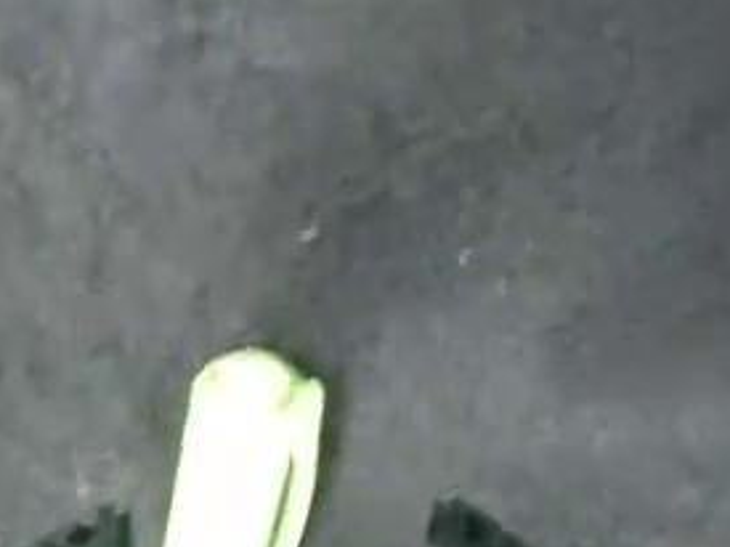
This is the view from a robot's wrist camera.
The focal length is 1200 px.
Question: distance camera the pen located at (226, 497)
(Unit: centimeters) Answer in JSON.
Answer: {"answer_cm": 13.5}

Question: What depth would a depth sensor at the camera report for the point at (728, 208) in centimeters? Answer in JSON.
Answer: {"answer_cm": 12.6}

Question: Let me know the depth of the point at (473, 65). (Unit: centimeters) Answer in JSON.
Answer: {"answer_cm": 11.7}

